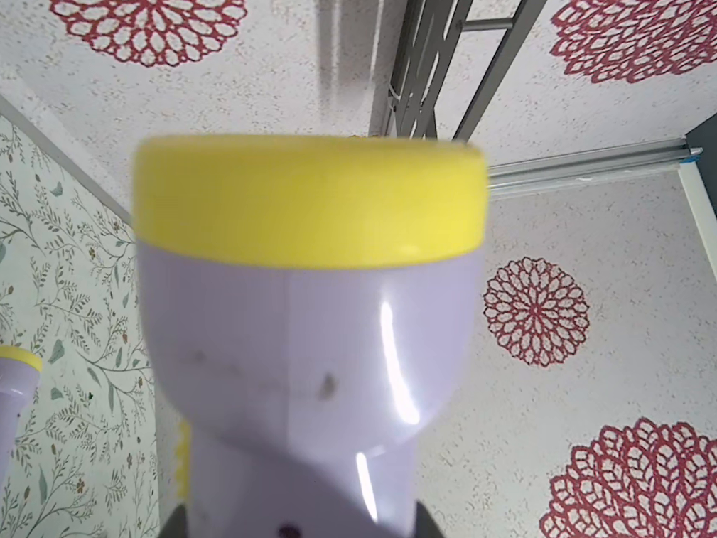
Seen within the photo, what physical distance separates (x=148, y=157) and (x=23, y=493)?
43.9 centimetres

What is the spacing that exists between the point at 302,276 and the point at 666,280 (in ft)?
3.02

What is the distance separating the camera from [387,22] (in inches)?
17.94

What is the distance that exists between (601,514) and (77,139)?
857 millimetres

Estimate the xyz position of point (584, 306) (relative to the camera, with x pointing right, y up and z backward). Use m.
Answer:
(0.357, -0.056, -0.818)

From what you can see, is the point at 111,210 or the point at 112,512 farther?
the point at 111,210

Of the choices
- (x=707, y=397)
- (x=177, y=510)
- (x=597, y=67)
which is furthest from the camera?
(x=707, y=397)

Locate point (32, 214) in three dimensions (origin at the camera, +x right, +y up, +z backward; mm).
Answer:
(-310, 48, -421)

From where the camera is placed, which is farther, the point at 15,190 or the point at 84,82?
the point at 84,82

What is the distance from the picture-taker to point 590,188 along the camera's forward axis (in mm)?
860

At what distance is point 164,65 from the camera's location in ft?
1.46

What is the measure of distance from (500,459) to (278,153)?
800mm

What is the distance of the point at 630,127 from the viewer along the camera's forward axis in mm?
758

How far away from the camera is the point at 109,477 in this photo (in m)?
0.51

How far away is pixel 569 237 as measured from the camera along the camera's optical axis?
842 mm

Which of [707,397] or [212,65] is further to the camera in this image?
[707,397]

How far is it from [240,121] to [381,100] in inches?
6.70

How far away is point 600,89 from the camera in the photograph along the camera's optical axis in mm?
636

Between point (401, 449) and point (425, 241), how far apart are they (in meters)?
0.03

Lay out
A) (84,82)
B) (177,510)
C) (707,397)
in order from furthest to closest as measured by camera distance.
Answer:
(707,397) > (84,82) > (177,510)

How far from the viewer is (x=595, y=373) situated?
796mm

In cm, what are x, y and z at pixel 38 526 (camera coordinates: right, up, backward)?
(-27.0, -20.3, -37.9)

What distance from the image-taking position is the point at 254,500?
62 millimetres
